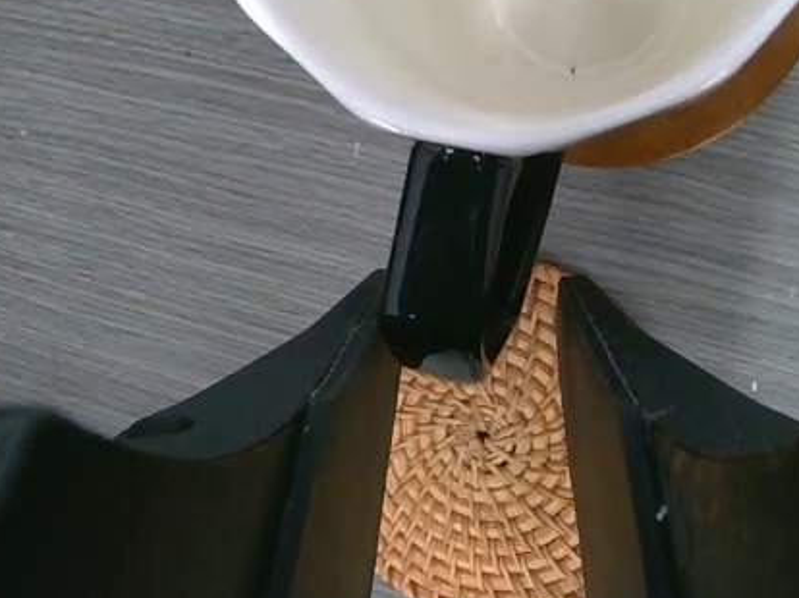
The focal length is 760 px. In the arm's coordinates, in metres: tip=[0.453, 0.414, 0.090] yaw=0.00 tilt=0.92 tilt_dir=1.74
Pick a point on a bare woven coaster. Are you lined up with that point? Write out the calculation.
Bare woven coaster: at (481, 516)
Going straight down, the gripper lands at: (478, 288)
Gap right in the picture: about -0.014 m
Gap up in the picture: about -0.072 m
Picture right, in the arm's axes = (cos(yaw), sin(yaw)) = (cos(0.00), sin(0.00)) = (1.000, 0.000)
Picture up, in the arm's axes = (-sin(yaw), cos(yaw)) = (0.000, 1.000)
Move = gap right * picture right + gap up * picture up = -0.014 * (1.000, 0.000) + (-0.072) * (0.000, 1.000) = (-0.014, -0.072) m
Target = tip + move = (0.453, 0.414) + (-0.014, -0.072) = (0.439, 0.342) m
Distance to move = sqrt((-0.014)^2 + (-0.072)^2) = 0.073 m
Lined up (within 0.02 m)? 0.073 >= 0.02, so no
